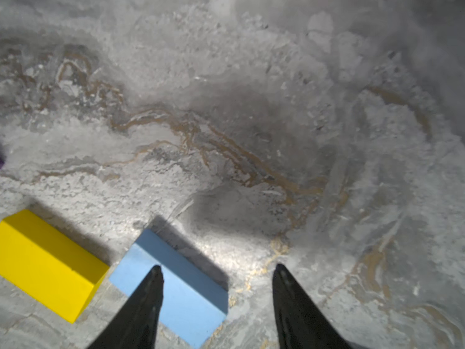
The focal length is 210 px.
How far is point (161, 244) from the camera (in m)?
0.117
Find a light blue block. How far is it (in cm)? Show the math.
Location: (185, 302)
Endpoints: (126, 253), (218, 326)
Size in the image = sqrt((218 - 126)^2 + (326 - 253)^2) = 117 px
True size: about 5.9 cm
Depth = focal length * true size / size in the image = 210 * 5.9 / 117 = 10.6 cm
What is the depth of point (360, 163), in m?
0.108
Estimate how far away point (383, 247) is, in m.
0.113
